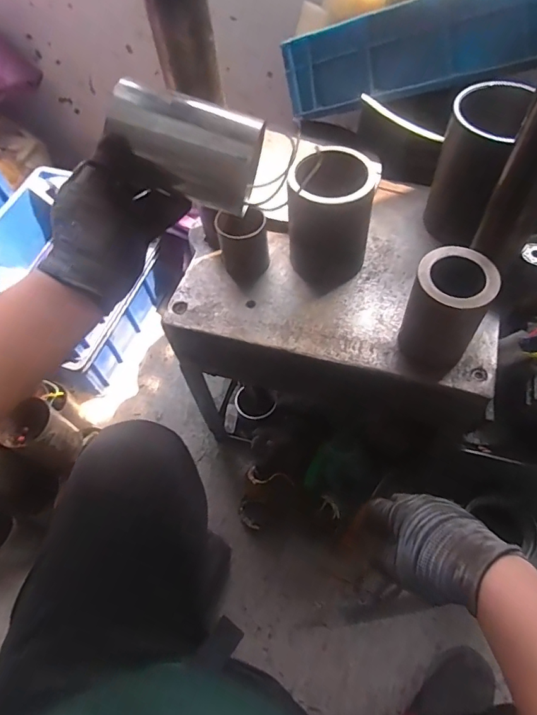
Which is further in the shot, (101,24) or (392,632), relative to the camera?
(101,24)

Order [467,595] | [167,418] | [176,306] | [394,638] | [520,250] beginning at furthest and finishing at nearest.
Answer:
[167,418] → [394,638] → [176,306] → [520,250] → [467,595]

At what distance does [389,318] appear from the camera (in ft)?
2.054

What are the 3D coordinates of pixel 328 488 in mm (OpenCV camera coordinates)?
(120, 260, 892)

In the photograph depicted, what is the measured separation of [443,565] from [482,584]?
3.1 centimetres

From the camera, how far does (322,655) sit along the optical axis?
80.9 cm

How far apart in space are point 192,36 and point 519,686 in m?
0.645

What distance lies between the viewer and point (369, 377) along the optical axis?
85.5 centimetres

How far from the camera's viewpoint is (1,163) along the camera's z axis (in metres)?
1.206

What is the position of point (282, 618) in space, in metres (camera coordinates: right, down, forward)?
(0.027, 0.481, 0.839)

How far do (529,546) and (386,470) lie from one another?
0.259 m

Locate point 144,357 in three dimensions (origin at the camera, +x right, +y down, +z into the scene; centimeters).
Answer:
(-30.7, -0.1, 115.3)

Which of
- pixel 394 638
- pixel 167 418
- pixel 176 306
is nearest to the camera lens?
pixel 176 306

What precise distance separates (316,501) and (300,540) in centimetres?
7.9

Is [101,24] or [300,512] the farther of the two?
[101,24]

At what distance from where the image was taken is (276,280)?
67.4 cm

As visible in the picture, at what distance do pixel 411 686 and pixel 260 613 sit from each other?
0.288m

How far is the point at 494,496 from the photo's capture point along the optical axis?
73.2 cm

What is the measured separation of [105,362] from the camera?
3.624ft

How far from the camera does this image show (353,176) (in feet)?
1.811

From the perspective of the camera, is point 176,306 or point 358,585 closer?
point 176,306

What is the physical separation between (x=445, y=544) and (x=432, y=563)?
2.0 cm

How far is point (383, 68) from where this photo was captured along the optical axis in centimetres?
70.5
